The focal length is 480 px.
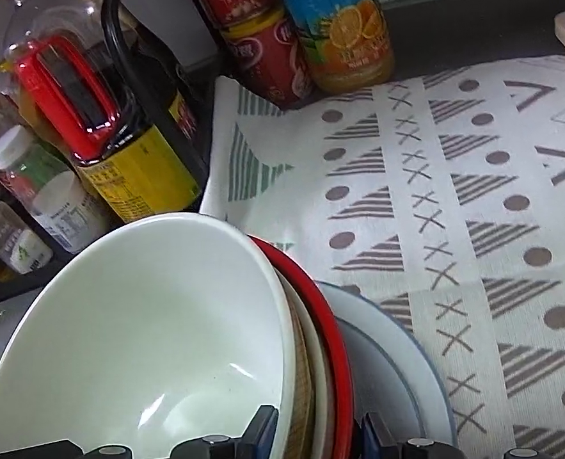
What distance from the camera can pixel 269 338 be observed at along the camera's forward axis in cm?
17.3

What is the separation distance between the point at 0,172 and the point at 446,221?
0.38m

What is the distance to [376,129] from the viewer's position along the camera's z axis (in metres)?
0.38

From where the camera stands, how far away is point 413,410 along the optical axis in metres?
0.19

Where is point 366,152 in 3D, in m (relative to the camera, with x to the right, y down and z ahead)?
(0.064, -0.061, 0.366)

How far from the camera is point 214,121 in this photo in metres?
0.36

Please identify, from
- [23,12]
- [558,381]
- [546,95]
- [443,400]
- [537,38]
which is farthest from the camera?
[537,38]

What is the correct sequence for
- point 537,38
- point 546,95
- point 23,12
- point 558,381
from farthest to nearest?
point 537,38
point 546,95
point 23,12
point 558,381

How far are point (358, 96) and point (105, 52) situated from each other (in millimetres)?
217

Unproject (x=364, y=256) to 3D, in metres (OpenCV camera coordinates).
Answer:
(0.052, 0.017, 0.302)

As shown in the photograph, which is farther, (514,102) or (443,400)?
(514,102)

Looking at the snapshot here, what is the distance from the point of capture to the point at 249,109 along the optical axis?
39.6 cm

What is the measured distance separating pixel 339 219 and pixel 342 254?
3.1 centimetres

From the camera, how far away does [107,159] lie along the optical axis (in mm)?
323

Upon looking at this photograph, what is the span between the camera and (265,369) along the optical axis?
17.9 centimetres

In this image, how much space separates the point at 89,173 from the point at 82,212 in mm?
72

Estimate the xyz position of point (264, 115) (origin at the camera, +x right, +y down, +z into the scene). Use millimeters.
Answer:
(-16, -100, 410)

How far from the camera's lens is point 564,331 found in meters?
0.22

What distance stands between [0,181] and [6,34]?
169 mm

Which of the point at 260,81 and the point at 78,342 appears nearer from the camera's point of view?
the point at 78,342

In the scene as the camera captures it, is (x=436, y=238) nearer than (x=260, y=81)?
Yes

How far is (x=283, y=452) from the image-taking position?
0.318ft

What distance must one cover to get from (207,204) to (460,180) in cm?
17.7
